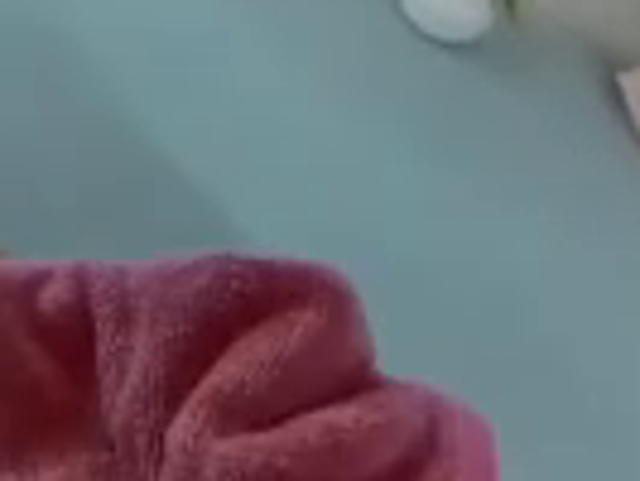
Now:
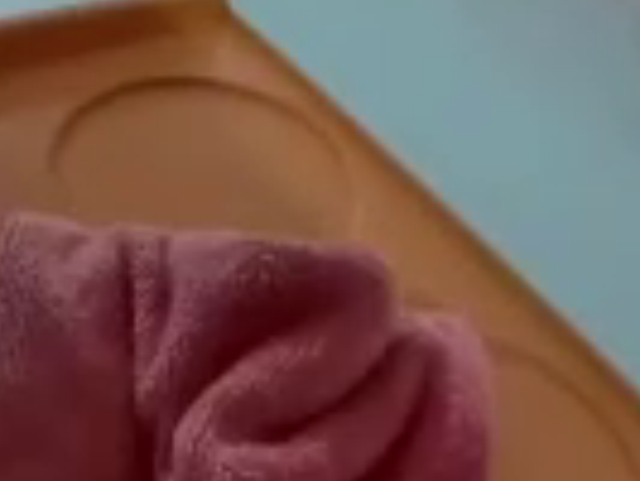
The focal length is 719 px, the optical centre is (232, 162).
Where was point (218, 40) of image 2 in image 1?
out of view
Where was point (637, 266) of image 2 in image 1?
[317, 217]
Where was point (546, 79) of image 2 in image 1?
[256, 18]
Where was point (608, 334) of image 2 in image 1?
hidden
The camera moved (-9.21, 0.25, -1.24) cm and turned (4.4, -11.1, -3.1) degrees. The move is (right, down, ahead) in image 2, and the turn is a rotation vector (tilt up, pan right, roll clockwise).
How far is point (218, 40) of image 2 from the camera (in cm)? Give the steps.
Match in image 1: out of view, so can't triangulate
Estimated depth: about 23.1 cm
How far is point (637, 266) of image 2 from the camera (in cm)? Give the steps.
Match in image 1: (317, 217)
Lens distortion: too large to triangulate
Estimated depth: about 30.0 cm
